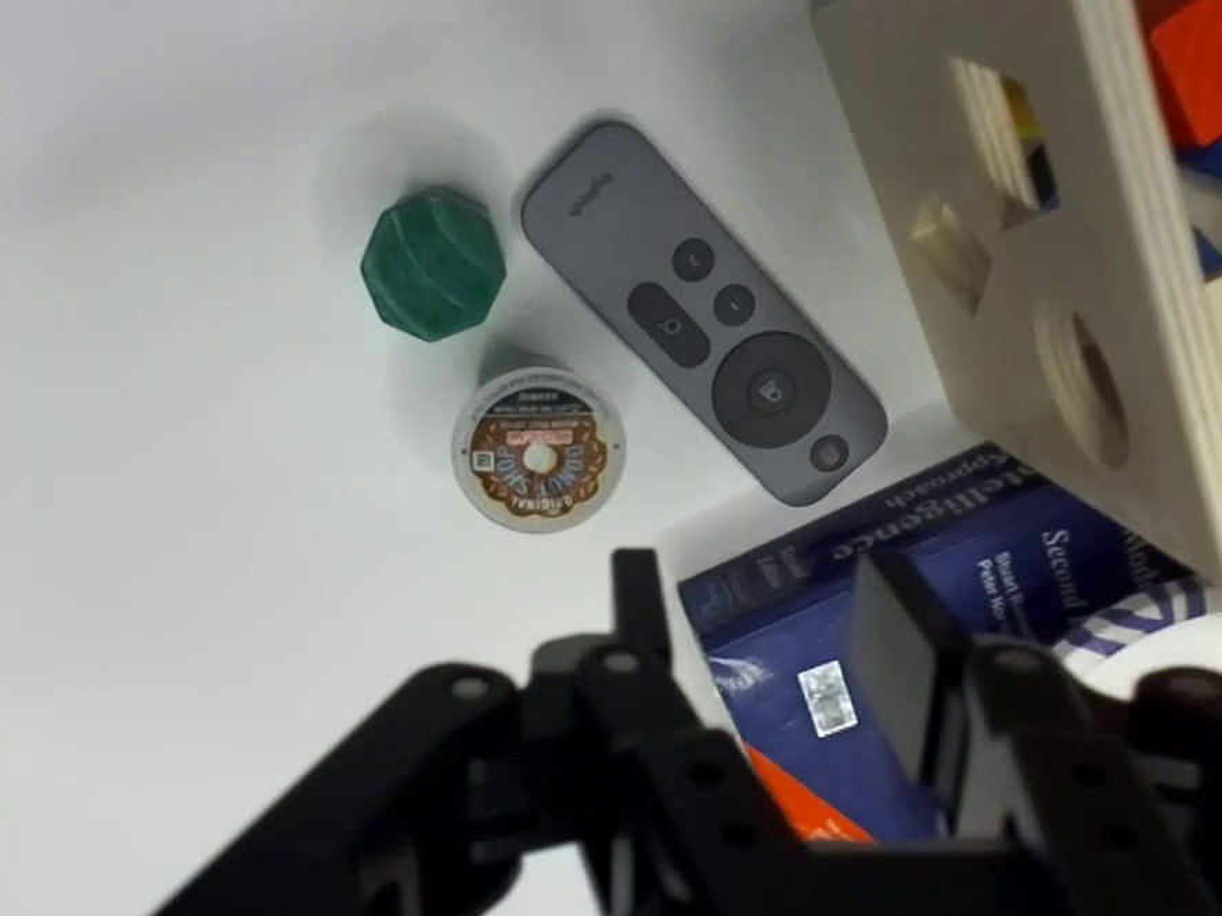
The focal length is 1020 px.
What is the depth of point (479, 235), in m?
0.28
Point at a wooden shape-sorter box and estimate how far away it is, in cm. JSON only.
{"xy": [1063, 277], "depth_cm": 22.2}
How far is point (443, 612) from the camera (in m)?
0.36
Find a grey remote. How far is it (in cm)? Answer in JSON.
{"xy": [667, 222], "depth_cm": 31.3}
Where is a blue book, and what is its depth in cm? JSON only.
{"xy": [826, 621], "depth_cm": 31.8}
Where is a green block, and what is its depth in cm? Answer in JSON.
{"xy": [435, 262], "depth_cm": 27.8}
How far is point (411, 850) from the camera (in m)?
0.10
